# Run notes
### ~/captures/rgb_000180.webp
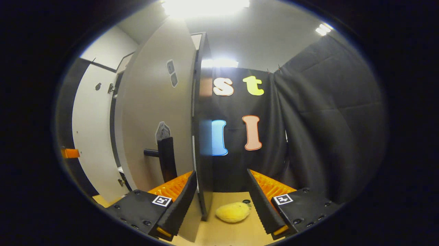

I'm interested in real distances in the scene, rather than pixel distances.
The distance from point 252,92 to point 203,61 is 0.740m.
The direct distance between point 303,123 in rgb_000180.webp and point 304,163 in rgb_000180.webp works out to 0.330m.
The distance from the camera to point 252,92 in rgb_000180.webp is 0.952m.
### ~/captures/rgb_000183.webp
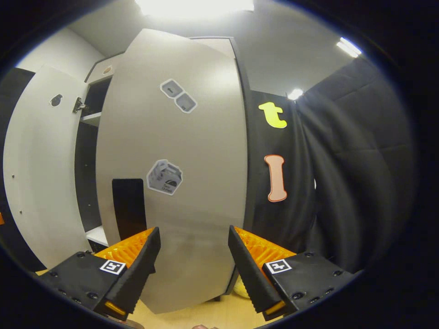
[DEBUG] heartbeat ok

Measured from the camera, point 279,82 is 1.210m away.
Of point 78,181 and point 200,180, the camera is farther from point 78,181.
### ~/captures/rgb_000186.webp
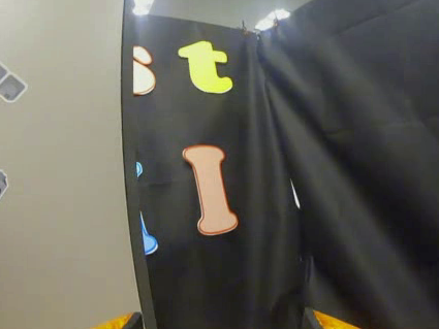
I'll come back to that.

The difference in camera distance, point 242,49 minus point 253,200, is 0.224m.
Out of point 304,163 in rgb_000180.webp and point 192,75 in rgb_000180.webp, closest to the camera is point 192,75 in rgb_000180.webp.
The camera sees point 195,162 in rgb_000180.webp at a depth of 0.302m.
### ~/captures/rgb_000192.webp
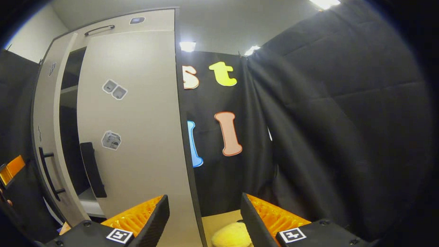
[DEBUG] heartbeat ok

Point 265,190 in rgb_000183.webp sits 0.801m from the camera.
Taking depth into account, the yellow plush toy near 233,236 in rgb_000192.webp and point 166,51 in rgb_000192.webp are 0.771m apart.
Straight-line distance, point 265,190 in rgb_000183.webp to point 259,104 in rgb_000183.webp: 0.719m.
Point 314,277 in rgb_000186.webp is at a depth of 1.020m.
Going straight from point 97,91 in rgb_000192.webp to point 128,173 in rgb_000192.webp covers 0.243m.
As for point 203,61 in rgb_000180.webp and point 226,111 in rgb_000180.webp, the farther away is point 226,111 in rgb_000180.webp.
